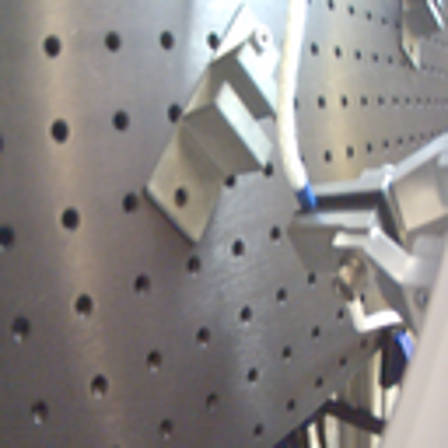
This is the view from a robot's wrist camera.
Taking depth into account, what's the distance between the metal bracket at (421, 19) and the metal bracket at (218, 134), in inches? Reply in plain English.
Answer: Best guess: 9.7 in.
